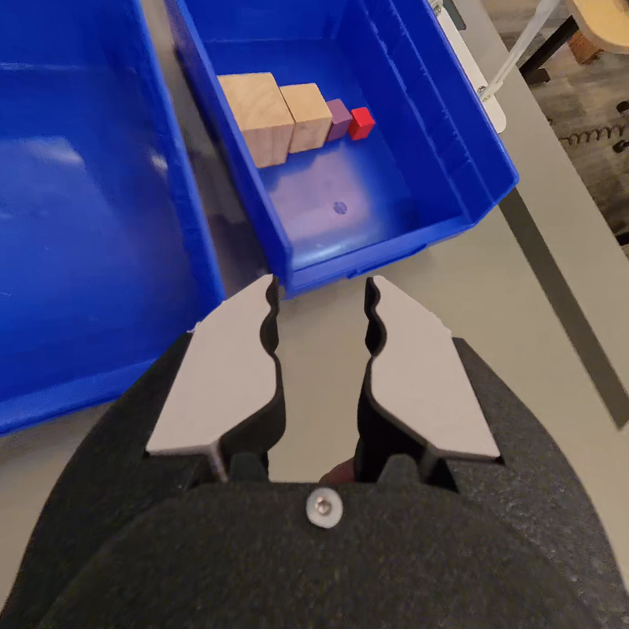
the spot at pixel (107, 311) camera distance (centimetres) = 22.9
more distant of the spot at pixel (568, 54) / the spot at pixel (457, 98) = spot at pixel (568, 54)
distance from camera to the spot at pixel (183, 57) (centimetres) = 27.3
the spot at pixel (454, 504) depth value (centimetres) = 5.1
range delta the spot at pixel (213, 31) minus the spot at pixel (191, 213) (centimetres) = 11.2
